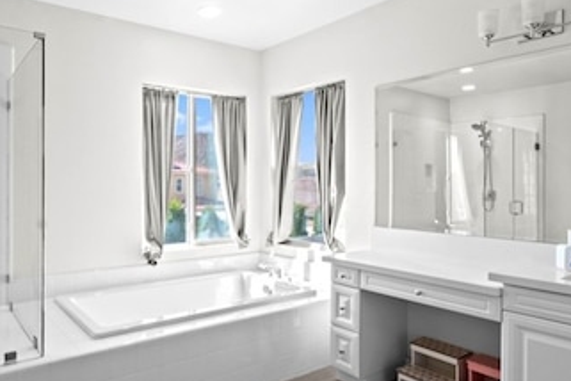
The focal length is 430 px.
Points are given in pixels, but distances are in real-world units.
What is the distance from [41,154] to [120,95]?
46.3 inches

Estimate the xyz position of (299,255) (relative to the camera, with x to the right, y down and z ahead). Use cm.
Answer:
(7, 55, 384)

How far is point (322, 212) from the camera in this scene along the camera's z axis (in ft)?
12.2

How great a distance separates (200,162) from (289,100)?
1012mm

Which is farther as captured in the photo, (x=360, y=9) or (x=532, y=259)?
(x=360, y=9)

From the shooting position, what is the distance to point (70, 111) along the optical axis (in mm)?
2932

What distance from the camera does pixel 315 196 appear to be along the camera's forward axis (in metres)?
3.97

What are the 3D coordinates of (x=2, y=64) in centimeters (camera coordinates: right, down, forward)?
(-168, -75, 223)

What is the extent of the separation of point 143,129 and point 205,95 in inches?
29.6

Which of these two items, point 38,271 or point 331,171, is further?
point 331,171

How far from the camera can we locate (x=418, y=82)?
3071 millimetres

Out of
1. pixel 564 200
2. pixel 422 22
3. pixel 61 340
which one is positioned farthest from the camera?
pixel 422 22

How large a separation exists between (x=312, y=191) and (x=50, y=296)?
7.71ft

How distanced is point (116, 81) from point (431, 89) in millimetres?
2260

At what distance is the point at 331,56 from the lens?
362 centimetres

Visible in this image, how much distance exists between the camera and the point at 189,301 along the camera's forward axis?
331 cm

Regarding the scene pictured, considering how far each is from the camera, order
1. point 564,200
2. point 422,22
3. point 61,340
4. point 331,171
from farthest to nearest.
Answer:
point 331,171, point 422,22, point 564,200, point 61,340

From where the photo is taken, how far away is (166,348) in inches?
90.2

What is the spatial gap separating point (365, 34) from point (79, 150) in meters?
2.32

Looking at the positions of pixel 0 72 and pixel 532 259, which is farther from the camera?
pixel 532 259

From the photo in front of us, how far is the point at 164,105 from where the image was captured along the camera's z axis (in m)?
3.53

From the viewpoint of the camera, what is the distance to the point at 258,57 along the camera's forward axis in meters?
4.23

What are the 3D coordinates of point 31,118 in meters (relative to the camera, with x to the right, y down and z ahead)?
(-1.50, -0.43, 2.25)
